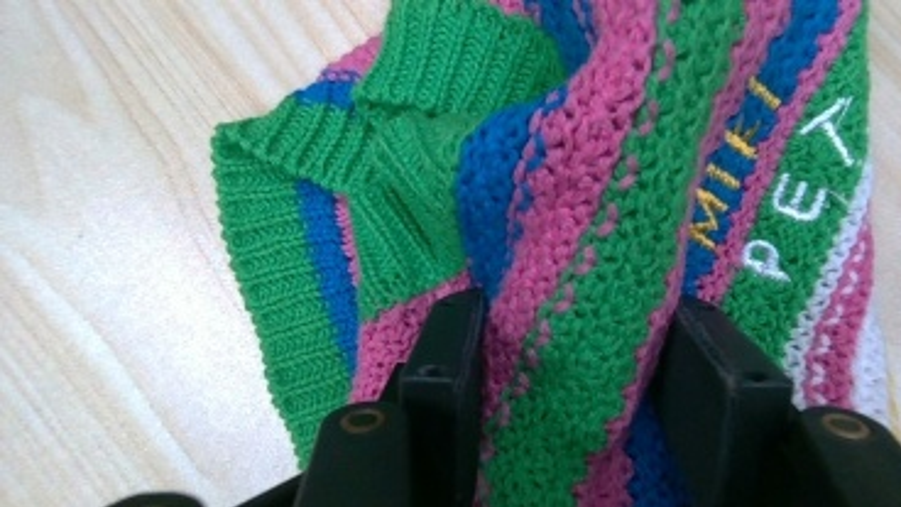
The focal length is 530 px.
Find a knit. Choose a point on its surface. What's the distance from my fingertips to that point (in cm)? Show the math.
Where the fingertips would meet: at (560, 324), depth ~ 11.2 cm
Knit: at (586, 155), depth ~ 7.7 cm
Ahead = object depth - fingertip depth = 7.7 - 11.2 = -3.5 cm
Right of the fingertips ~ 0.1 cm
Down from the fingertips ~ -2.7 cm
Total distance = sqrt(ahead**2 + right**2 + down**2) = sqrt((-3.5)**2 + 0.1**2 + (-2.7)**2) = 4.4 cm
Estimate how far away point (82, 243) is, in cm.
12.0
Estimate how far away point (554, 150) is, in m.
0.08
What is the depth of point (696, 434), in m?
0.07
